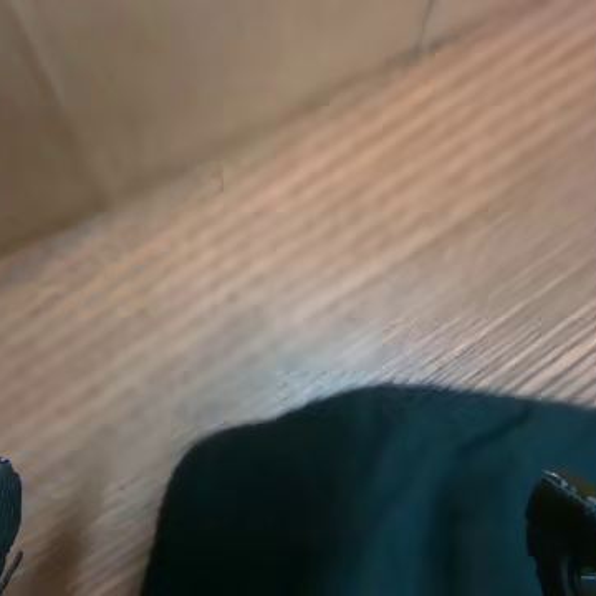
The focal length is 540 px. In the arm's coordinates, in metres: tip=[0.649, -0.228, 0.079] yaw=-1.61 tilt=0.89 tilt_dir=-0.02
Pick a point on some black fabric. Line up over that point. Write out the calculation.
Black fabric: at (355, 497)
Where the gripper would land: (278, 514)
Offset right in the image ≈ 0.023 m
Offset up in the image ≈ 0.004 m
Image right, in the arm's axes = (cos(yaw), sin(yaw)) = (cos(-1.61), sin(-1.61)) = (-0.039, -0.999)
Image up, in the arm's axes = (-sin(yaw), cos(yaw)) = (0.999, -0.039)
Move = offset right × image right + offset up × image up = 0.023 × (-0.039, -0.999) + 0.004 × (0.999, -0.039) = (0.003, -0.023) m
New position = tip + move = (0.649, -0.228) + (0.003, -0.023) = (0.652, -0.251) m
Length of the move = √(0.003² + (-0.023)²) = 0.023 m
Lined up to begin with (within 0.02 m)? 0.023 ≥ 0.02, so no
